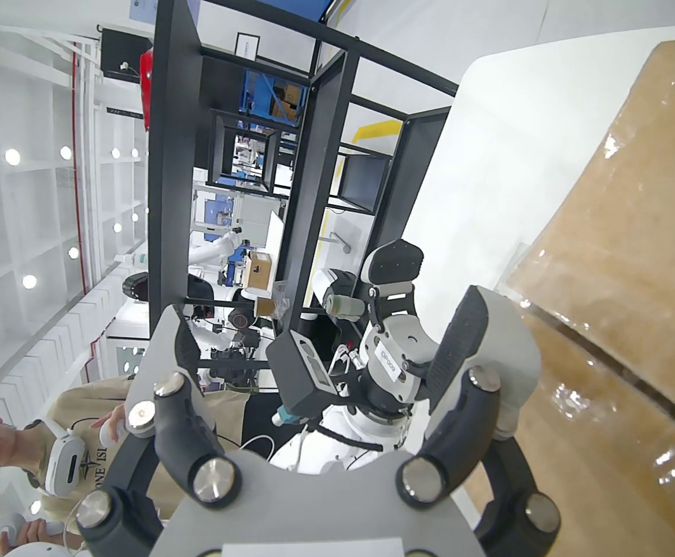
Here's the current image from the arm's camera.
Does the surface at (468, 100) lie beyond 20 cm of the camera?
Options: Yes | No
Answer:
Yes
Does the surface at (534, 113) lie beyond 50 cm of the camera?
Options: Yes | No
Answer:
No
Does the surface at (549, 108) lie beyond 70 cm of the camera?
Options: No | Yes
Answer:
No
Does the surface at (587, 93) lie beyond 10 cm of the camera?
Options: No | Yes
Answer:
Yes
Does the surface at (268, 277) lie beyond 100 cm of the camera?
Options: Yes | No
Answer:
Yes
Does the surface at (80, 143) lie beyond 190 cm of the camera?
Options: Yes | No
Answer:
Yes
